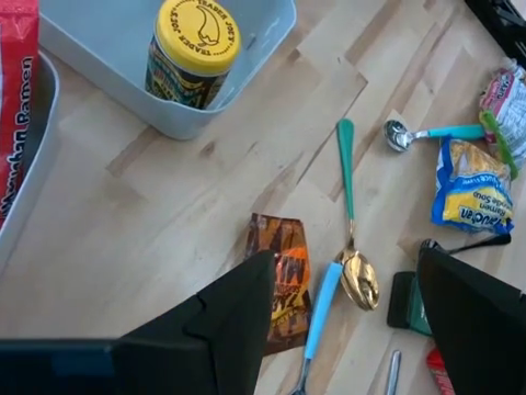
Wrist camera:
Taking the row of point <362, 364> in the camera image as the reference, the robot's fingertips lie above it.
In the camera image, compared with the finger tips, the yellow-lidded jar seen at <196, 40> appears higher.
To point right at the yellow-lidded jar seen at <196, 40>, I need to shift 8.1 centimetres left and 7.3 centimetres up.
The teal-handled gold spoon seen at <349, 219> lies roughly 26.3 centimetres from the fingertips.
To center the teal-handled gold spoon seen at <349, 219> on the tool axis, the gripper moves 2.3 centimetres right and 9.0 centimetres down.
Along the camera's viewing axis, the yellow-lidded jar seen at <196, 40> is 20.7 centimetres out.
